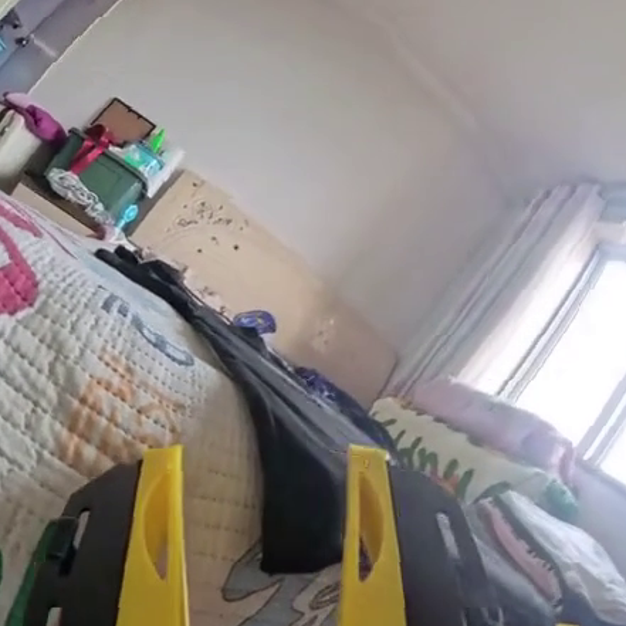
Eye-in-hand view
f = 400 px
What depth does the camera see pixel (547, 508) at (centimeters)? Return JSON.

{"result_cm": 135.4}

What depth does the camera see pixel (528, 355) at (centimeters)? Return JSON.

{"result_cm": 308.1}

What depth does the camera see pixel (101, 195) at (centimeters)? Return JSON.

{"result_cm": 236.1}

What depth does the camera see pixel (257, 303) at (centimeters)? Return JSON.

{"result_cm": 320.8}

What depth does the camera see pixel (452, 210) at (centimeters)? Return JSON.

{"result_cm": 386.8}

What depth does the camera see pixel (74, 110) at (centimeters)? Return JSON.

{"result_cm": 257.9}

